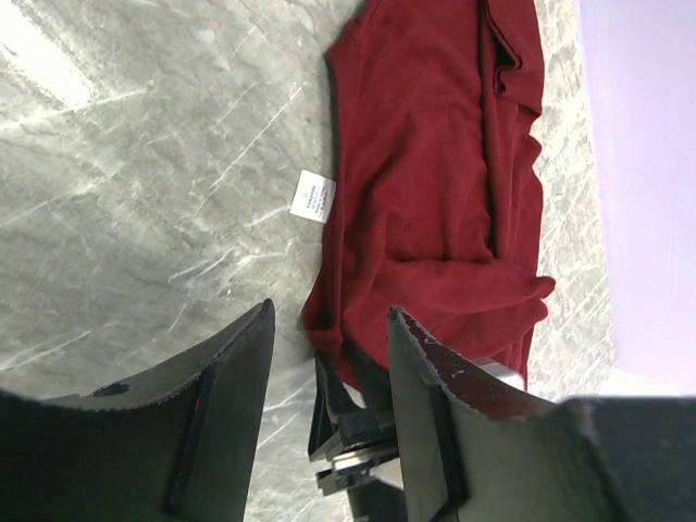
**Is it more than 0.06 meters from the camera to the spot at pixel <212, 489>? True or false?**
true

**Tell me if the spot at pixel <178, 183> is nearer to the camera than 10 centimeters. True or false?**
false

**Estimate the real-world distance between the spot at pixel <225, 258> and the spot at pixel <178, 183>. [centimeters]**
5.5 centimeters

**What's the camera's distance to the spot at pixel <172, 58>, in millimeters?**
215 millimeters

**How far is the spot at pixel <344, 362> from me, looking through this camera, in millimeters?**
328 millimeters

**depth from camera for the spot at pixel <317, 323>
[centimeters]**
31.8 centimeters

